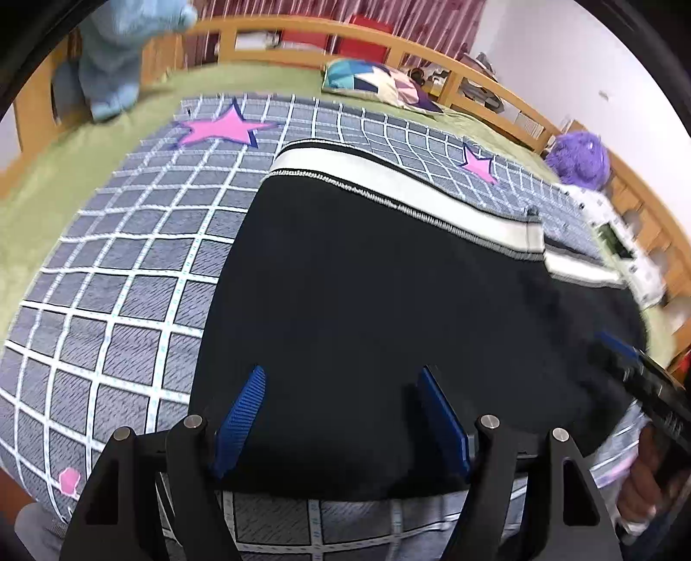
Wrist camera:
**camera distance: the point at x=539, y=168 less than the point at x=362, y=94?**
No.

**What depth would a depth sensor at the camera report for the point at x=124, y=310? Round it.**
Close to 0.13 m.

**Estimate depth: the point at x=337, y=121. Round it.**
It's 0.39 m away.

**Along the viewing direction, how far away is the point at x=139, y=304? Round it.**
0.13 m from the camera.

**How far does the point at x=433, y=83 sit from the point at x=337, y=121? Round it.**
My estimate is 1.57 m.

**Quick check: how far is the point at x=539, y=168 from the point at x=139, y=304? Round it.**
Looks like 1.40 m.

**Q: distance between the point at x=124, y=310 and the point at x=291, y=407? Round it.**
Around 0.12 m, point to point.

**Give me the range from the camera to the point at x=291, y=407. Round it.**
That's 0.12 m.

